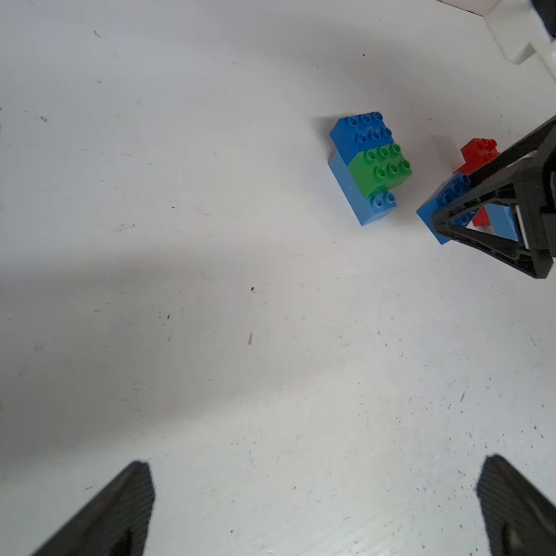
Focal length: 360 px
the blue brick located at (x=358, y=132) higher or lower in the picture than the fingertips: higher
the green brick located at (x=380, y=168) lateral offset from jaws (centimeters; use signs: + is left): -5.6
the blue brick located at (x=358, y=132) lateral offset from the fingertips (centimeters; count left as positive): -4.0
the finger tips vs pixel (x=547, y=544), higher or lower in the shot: higher
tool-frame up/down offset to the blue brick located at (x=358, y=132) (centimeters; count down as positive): -4.7
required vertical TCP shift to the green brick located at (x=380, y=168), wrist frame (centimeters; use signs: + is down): -2.3
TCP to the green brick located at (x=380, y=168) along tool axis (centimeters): 23.8
